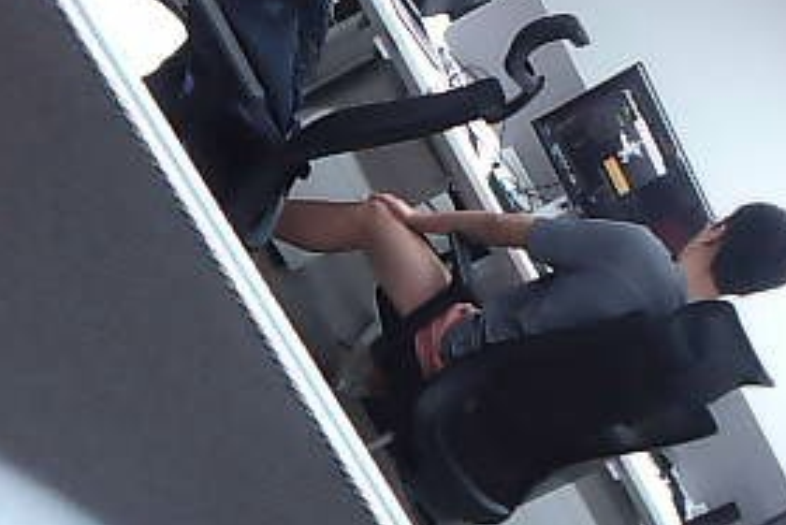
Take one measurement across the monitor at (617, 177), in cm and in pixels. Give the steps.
True size ≈ 34.0 cm
Edges: (570, 201), (680, 146)
Apparent size = √((680 − 570)² + (201 − 146)²) = 123 px
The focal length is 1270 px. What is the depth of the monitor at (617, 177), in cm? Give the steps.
Depth = focal length × true size ÷ apparent size = 1270 × 34.0 ÷ 123 = 351.1 cm
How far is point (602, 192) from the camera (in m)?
3.595
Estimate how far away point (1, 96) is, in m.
0.296
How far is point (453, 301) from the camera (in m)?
3.096
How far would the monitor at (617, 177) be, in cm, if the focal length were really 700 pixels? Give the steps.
Depth = focal length × true size ÷ apparent size = 700 × 34.0 ÷ 123 = 193.5 cm
